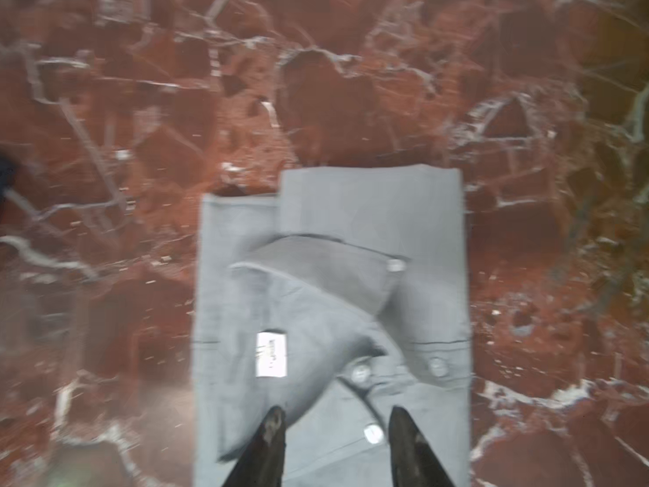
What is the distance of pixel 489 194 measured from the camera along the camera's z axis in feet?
0.87

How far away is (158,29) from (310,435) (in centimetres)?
38.7

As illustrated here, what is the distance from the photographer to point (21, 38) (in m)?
0.33

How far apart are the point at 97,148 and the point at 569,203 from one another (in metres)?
0.45

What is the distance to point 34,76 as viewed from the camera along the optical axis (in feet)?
1.07

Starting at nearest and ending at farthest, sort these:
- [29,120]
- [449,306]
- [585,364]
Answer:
[449,306]
[585,364]
[29,120]

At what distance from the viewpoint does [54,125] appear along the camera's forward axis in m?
0.32

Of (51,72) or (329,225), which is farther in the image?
(51,72)

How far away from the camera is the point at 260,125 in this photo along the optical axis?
0.29m

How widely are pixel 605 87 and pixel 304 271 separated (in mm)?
310

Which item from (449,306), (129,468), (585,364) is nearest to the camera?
(449,306)

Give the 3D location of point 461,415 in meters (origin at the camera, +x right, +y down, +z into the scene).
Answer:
(0.096, 0.114, 0.204)

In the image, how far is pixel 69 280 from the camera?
0.30 meters

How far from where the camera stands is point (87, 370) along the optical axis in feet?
0.94

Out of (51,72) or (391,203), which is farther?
(51,72)

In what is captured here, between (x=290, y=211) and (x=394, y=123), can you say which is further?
(x=394, y=123)

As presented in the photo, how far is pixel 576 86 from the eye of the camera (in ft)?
0.87

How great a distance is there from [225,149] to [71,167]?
162 mm

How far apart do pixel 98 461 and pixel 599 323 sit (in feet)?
1.51

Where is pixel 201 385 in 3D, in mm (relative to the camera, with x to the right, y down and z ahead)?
(-100, 109, 244)

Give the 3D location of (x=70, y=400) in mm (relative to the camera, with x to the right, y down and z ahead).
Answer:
(-242, 140, 286)

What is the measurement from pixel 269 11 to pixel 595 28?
306mm

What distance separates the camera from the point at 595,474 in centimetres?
23.3
